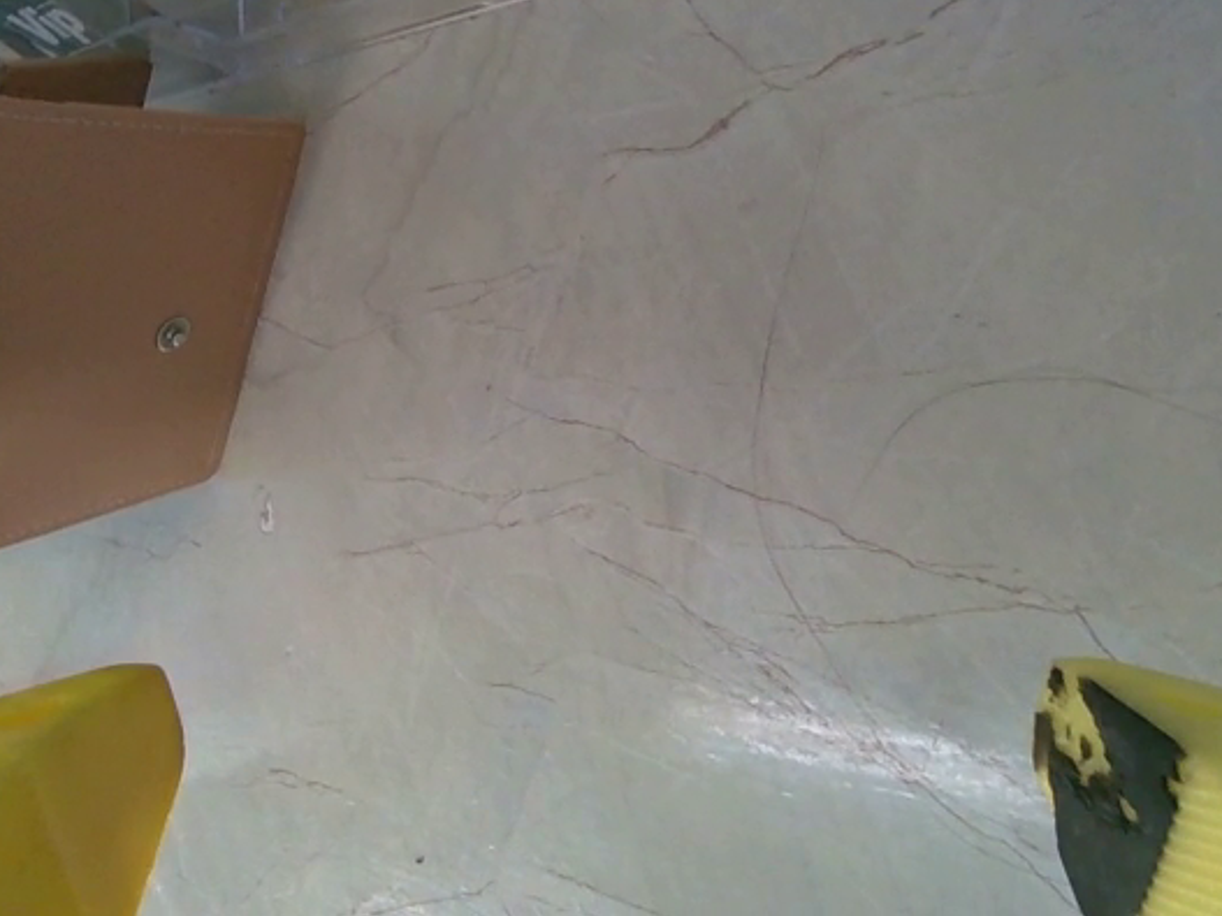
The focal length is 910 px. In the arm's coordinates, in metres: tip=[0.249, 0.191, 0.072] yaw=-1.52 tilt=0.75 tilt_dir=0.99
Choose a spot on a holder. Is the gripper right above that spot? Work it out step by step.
Holder: pixel (79, 342)
Spot straight below the gripper: (842, 574)
Gap right in the picture ≈ -0.150 m
Gap up in the picture ≈ 0.038 m
Picture right, in the arm's axes = (cos(yaw), sin(yaw)) = (cos(-1.52), sin(-1.52)) = (0.051, -0.999)
Picture up, in the arm's axes = (-sin(yaw), cos(yaw)) = (0.999, 0.051)
Move = gap right * picture right + gap up * picture up = -0.150 * (0.051, -0.999) + 0.038 * (0.999, 0.051) = (0.030, 0.152) m
Goal = tip + move = (0.249, 0.191) + (0.030, 0.152) = (0.279, 0.343) m
Distance to move = sqrt(0.030^2 + 0.152^2) = 0.155 m
Lined up (within 0.02 m)? 0.155 >= 0.02, so no
